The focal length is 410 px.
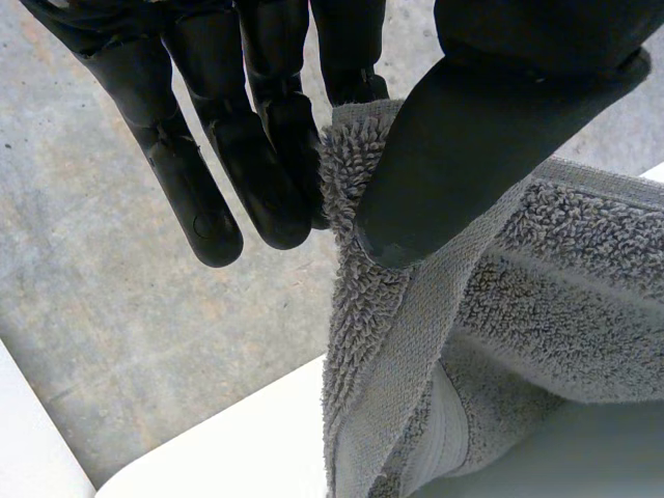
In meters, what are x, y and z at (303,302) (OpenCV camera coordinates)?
(-0.047, 0.079, 0.649)

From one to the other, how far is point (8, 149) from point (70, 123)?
0.083 metres

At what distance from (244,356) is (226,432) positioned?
0.373ft

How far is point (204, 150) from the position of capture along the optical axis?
0.600m

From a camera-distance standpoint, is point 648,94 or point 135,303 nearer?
point 135,303

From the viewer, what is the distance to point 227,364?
62.5cm

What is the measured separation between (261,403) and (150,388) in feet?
0.550

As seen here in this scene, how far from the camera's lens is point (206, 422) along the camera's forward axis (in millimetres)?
606

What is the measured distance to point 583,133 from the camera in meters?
0.771

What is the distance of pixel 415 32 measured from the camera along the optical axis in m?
0.680

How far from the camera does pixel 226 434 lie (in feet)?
1.803

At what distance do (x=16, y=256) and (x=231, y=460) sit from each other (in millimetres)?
399

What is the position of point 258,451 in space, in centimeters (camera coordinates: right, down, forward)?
(-8.7, 23.4, 47.4)

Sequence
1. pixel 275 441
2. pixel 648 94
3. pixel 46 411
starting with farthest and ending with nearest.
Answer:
pixel 648 94 → pixel 46 411 → pixel 275 441

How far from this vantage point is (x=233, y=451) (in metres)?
0.499

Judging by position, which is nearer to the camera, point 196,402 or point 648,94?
point 196,402

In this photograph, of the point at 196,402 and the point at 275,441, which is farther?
the point at 196,402

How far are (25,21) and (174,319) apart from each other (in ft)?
1.464

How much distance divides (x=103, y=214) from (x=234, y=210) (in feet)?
0.598

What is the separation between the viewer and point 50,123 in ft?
1.803

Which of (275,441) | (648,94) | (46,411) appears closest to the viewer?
(275,441)

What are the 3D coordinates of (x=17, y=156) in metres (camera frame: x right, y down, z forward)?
(-0.425, -0.130, 0.542)

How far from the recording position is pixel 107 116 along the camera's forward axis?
1.858 ft
